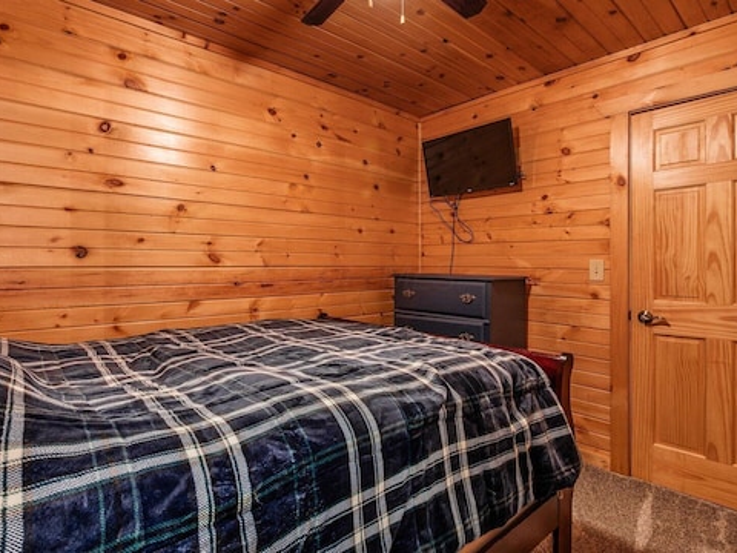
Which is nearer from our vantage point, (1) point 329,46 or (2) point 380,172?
(1) point 329,46

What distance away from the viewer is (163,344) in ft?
5.70

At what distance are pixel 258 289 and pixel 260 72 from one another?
1.27 meters

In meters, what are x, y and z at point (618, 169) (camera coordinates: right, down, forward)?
(1.39, -0.60, 2.51)

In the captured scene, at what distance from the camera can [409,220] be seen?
138 inches

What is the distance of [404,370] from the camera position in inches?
50.7

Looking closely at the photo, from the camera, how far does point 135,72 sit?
7.01 ft

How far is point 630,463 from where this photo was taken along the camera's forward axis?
249cm

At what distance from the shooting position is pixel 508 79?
9.37ft

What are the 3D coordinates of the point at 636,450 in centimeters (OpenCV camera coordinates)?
(147, 96, 247)

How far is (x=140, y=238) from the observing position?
2.16m

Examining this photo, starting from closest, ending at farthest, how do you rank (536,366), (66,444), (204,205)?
1. (66,444)
2. (536,366)
3. (204,205)

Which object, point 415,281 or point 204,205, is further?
point 415,281

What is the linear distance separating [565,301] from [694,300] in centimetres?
64

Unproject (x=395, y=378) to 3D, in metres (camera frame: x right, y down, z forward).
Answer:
(0.07, 0.28, 1.23)

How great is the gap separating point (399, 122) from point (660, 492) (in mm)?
2846

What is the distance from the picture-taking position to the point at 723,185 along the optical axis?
2179mm

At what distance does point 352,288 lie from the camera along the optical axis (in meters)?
3.11

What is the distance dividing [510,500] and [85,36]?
2534 mm

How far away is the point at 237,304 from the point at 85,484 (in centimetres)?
184

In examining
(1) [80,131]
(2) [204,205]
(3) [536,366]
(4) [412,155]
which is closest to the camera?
(3) [536,366]

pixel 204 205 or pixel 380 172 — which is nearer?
pixel 204 205

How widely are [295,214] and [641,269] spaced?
200cm
